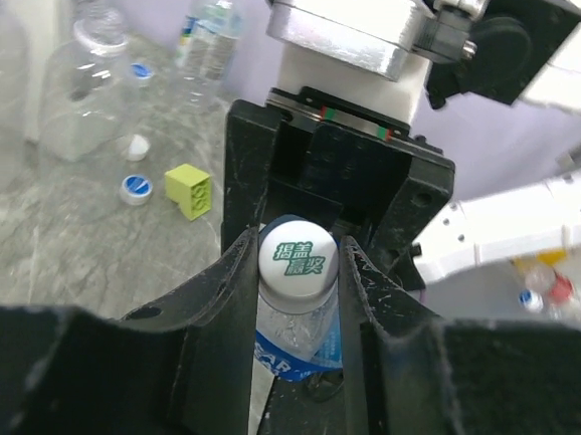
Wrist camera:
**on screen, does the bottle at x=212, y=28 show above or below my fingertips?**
The bottle at x=212, y=28 appears above the fingertips in the photo.

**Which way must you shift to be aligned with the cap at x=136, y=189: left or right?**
Going by the photo, left.

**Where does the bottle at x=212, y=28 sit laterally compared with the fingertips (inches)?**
5 inches left, approximately.

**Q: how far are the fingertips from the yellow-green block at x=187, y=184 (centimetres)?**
Around 30 centimetres to the yellow-green block at x=187, y=184.

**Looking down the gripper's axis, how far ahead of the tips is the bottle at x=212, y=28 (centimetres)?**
Looks like 35 centimetres.

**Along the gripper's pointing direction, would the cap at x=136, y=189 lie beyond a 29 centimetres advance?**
No

